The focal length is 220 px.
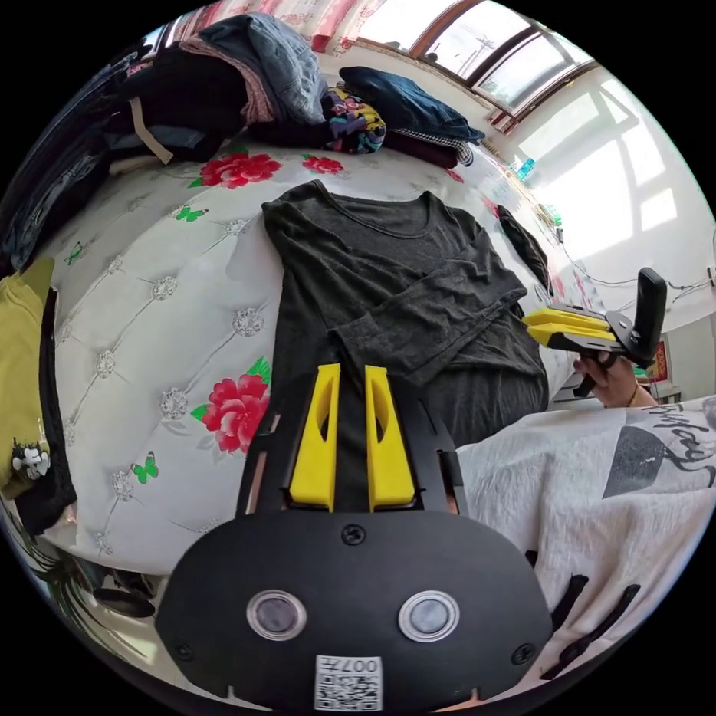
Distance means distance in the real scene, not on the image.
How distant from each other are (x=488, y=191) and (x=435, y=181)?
16.04 inches

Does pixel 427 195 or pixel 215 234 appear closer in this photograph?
pixel 215 234

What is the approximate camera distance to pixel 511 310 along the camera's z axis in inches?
15.00

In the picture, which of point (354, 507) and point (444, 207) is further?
point (444, 207)

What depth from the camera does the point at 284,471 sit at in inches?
2.54

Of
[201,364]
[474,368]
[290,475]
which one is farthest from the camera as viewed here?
[474,368]

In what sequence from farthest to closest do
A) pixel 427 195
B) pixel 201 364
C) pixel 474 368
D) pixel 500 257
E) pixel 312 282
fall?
pixel 500 257 > pixel 427 195 > pixel 474 368 > pixel 312 282 > pixel 201 364

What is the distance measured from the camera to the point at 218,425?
186mm

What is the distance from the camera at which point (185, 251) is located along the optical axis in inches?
8.38

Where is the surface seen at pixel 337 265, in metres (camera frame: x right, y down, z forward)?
(-0.025, -0.114, 0.253)

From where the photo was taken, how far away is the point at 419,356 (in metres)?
0.27

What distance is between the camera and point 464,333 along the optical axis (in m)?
0.30

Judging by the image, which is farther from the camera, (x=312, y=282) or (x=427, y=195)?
(x=427, y=195)

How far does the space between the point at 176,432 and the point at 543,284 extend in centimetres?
96.5

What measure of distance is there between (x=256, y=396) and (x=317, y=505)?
17.5 cm

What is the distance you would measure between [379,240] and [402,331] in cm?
15.9

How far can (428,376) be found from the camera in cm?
26.1

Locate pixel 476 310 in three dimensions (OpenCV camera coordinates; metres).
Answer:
(0.200, -0.081, 0.330)

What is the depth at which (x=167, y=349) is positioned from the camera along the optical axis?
0.18 metres

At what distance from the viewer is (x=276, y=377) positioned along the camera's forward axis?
0.21m

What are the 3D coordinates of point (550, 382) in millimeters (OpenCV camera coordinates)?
(493, 56, 416)

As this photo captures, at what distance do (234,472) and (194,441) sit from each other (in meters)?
0.05

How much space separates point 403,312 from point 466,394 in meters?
0.15
